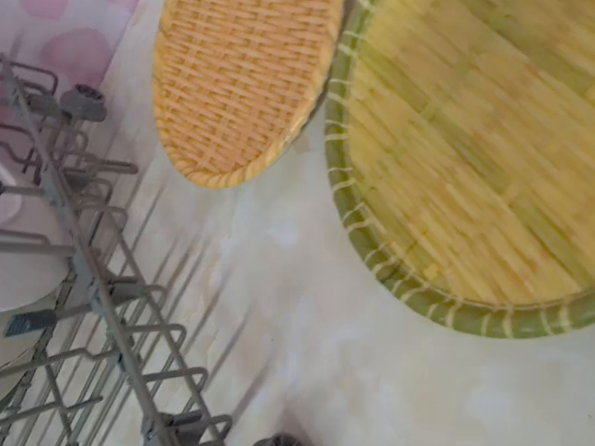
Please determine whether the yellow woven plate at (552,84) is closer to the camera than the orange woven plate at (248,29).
yep
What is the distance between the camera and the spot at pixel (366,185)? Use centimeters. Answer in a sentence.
From the lens, the spot at pixel (366,185) is about 25.9 cm away.
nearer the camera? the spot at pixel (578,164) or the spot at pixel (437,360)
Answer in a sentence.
Measured from the camera, the closer of the spot at pixel (578,164) and the spot at pixel (437,360) is the spot at pixel (578,164).
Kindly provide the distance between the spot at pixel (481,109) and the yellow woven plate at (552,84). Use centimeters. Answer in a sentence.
The straight-line distance between the spot at pixel (481,109) and the yellow woven plate at (552,84) is 3.1 cm.
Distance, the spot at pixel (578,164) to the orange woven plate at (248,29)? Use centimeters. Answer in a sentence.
Measured in 3D, the distance from the spot at pixel (578,164) to the orange woven plate at (248,29) is 22.7 cm.
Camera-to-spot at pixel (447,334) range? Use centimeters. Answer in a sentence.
The spot at pixel (447,334) is at a depth of 23.9 cm.
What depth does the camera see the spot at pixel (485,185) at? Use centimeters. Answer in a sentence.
From the viewpoint of this photo, the spot at pixel (485,185) is 22.2 cm away.
